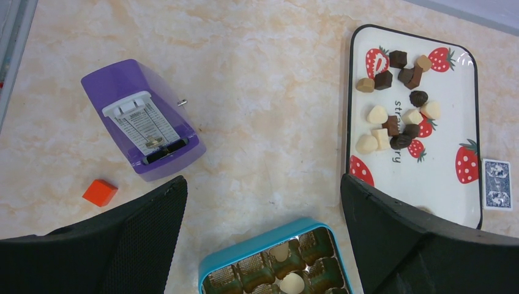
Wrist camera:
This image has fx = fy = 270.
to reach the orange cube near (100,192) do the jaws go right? No
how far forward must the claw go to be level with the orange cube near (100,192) 83 millimetres
